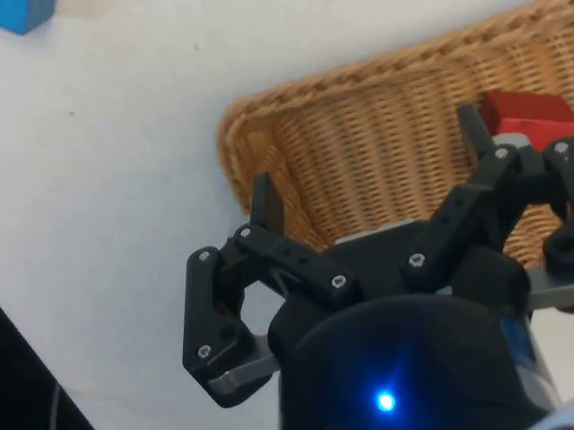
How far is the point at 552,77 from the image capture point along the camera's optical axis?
0.370m

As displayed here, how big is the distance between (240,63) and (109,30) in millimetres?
92

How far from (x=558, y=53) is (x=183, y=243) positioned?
1.061 ft

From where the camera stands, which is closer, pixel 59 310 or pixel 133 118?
pixel 133 118

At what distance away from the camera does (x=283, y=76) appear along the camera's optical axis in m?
0.390

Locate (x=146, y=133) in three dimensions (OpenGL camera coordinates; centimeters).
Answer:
(-11.0, 7.1, -42.4)

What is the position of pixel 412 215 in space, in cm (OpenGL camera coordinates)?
(9.8, 0.8, -43.6)

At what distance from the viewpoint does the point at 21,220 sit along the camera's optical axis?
1.583 feet

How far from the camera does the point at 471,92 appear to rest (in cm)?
37.8

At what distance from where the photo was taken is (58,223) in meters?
0.480

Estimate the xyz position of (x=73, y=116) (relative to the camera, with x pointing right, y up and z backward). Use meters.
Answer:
(-0.164, 0.083, -0.421)

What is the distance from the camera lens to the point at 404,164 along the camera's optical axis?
41.0 centimetres

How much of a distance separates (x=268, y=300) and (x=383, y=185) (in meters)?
0.165

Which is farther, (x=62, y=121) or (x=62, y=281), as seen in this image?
(x=62, y=281)

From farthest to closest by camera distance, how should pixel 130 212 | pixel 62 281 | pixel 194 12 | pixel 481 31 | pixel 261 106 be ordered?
pixel 62 281 > pixel 130 212 > pixel 194 12 > pixel 261 106 > pixel 481 31

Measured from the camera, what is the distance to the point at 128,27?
0.379m

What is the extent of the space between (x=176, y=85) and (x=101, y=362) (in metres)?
0.330

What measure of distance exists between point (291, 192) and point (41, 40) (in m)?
0.208

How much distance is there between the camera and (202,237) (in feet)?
1.568

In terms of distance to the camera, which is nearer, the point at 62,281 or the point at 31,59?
the point at 31,59

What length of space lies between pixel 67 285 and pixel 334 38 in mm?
338

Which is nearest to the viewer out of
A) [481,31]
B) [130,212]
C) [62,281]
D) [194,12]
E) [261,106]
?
[481,31]

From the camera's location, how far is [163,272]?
505mm
